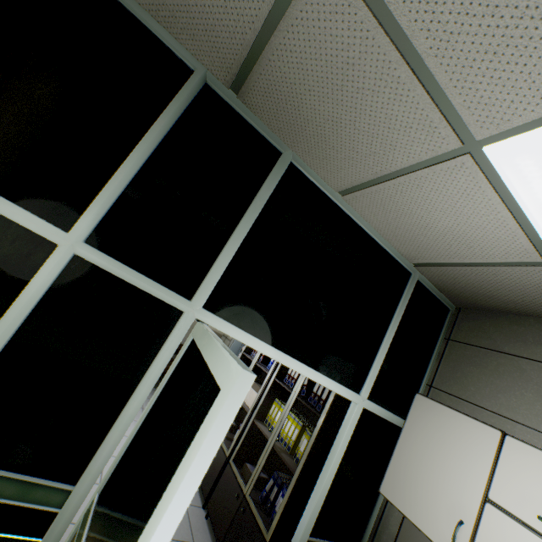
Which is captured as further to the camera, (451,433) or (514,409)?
(514,409)

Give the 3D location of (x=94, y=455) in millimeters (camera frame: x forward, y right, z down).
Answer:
(1436, -935, 976)

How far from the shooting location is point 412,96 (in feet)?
3.89

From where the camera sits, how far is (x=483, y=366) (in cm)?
231

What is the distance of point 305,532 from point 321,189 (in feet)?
8.36

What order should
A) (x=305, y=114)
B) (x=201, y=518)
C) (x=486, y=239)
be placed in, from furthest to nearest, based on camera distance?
(x=201, y=518) → (x=486, y=239) → (x=305, y=114)

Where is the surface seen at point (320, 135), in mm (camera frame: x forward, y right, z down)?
(1643, 300, -824)

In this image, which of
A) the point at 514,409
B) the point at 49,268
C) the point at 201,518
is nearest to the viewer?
the point at 49,268

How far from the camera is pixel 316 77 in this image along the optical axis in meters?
1.33

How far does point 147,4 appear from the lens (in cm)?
144

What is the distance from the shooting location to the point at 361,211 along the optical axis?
213 centimetres

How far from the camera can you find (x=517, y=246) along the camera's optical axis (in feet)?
5.38

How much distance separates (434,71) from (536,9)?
0.30 metres

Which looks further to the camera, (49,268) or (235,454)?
(235,454)

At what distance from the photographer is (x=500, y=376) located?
219 cm

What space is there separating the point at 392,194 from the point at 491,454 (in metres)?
1.73

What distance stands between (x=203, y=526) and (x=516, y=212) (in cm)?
403

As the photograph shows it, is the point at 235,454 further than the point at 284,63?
Yes

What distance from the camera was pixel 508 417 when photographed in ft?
6.63

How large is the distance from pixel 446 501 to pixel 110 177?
279cm

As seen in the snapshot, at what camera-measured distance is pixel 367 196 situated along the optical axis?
1.93 m

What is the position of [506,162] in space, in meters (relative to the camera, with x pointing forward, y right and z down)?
(1.23, 1.07, -0.49)

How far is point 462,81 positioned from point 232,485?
3851mm
